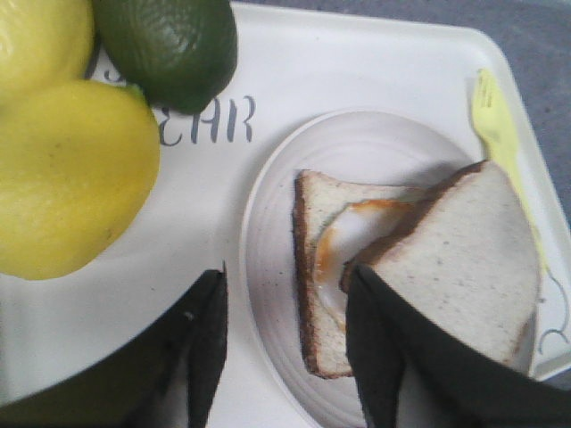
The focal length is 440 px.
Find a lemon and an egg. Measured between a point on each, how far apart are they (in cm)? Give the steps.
Lemon: pixel (80, 140), depth ≈ 16.2 cm
Egg: pixel (368, 220), depth ≈ 24.2 cm
Offset across the image ≈ 12.5 cm
Depth offset = 24.2 - 16.2 = 8.0 cm
Total distance = sqrt(offset across the image^2 + depth offset^2) = sqrt(12.5^2 + 8.0^2) = 14.8 cm
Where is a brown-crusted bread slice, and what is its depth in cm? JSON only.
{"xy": [460, 259], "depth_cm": 22.7}
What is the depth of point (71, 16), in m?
0.180
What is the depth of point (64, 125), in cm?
16.1
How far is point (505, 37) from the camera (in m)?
0.407
